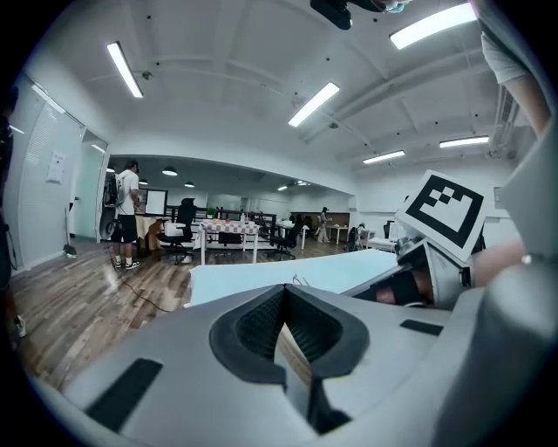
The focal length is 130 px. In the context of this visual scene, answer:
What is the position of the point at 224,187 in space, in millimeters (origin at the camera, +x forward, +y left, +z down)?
(4715, 2129, -1304)

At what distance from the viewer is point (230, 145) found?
284.0cm

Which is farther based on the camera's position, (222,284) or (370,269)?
(370,269)

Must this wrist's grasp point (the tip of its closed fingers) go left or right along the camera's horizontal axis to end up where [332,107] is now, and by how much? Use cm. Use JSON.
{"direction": "right", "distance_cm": 115.7}

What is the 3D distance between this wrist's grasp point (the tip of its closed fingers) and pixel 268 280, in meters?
0.33

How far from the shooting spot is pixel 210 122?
2542 millimetres

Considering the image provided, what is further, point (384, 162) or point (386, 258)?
point (384, 162)

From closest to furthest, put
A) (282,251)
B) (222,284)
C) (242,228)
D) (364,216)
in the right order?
(222,284) → (242,228) → (282,251) → (364,216)

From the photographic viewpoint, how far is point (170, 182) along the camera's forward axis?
4315 millimetres

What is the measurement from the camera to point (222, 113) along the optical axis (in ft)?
8.57

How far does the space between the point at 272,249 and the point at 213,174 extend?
3727 millimetres

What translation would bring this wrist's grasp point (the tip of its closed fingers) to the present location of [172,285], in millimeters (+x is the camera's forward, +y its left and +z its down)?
(1140, 1334, 739)

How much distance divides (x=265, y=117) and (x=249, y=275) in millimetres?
3804

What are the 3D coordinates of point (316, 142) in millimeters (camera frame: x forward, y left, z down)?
(3694, -1145, -2469)

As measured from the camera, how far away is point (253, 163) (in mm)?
3128

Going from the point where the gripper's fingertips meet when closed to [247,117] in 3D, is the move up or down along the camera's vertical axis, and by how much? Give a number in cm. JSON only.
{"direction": "up", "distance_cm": 280.3}

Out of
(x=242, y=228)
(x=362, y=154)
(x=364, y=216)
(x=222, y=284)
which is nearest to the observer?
(x=222, y=284)

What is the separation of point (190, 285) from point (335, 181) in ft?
15.81

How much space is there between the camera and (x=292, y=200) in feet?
17.21

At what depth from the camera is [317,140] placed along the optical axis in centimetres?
356.2

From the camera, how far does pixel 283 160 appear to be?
347.9cm

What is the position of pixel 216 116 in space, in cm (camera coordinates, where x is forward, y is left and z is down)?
(257.1, 158.3, -260.9)

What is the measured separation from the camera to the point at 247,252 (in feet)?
9.66

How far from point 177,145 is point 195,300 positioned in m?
3.55

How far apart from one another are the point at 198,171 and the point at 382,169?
23.513 ft

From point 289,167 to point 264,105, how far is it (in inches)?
68.20
